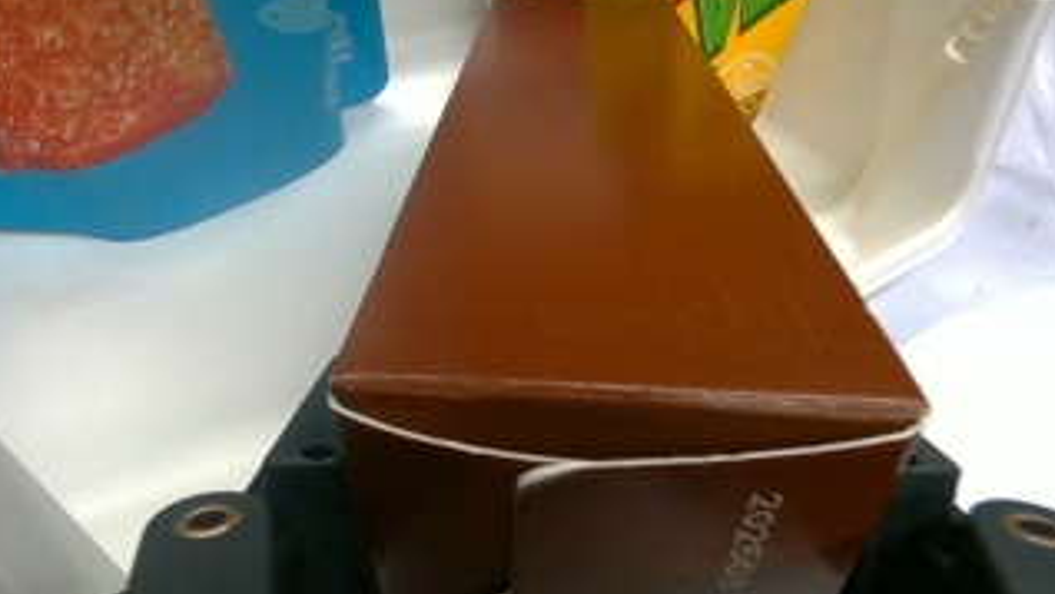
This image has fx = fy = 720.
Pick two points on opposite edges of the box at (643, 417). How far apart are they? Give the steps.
True span ≈ 5.0 cm
Endpoints: (367, 296), (878, 520)
Span in pixels = √((878 − 367)² + (520 − 296)²) = 558 px
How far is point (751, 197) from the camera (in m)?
0.086
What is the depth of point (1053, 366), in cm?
20.3
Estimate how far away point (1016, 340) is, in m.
0.209
